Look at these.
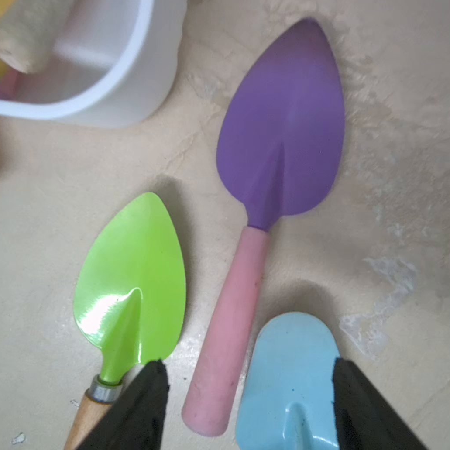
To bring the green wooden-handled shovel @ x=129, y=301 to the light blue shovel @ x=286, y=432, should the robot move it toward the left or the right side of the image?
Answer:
right
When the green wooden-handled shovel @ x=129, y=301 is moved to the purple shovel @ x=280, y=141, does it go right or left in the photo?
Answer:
right
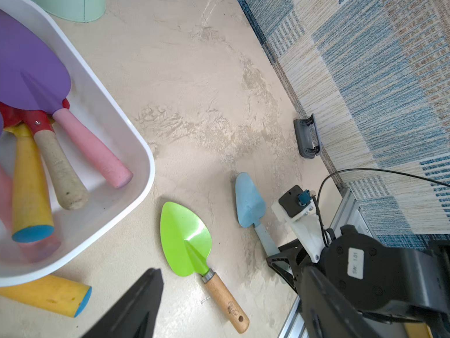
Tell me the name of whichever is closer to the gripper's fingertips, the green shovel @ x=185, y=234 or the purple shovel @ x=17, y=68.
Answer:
the green shovel
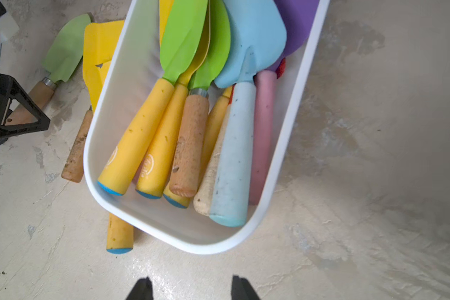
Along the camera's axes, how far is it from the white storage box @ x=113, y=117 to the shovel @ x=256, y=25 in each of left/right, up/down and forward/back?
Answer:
right 12.6 cm; up 6.4 cm; back 3.3 cm
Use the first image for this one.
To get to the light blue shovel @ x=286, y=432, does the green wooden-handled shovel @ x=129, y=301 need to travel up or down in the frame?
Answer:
down
